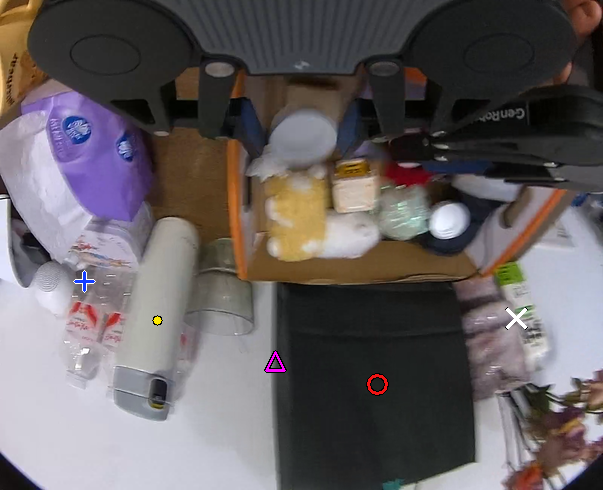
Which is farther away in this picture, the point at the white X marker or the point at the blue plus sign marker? The point at the white X marker.
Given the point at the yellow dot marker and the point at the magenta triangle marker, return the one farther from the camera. The point at the magenta triangle marker.
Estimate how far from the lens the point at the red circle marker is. 25.4 centimeters.
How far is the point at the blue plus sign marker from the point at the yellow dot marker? 18.3 centimeters.
